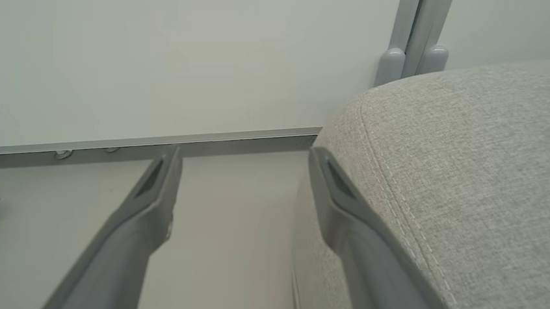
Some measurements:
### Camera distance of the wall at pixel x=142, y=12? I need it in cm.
42.9 centimetres.

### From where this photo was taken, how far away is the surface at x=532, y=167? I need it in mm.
184 millimetres.

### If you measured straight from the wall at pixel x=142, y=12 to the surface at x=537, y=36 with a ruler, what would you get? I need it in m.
0.625 metres.

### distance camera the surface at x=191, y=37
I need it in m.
0.465 metres.

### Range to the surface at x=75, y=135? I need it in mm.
566 millimetres.

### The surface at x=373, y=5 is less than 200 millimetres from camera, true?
No.

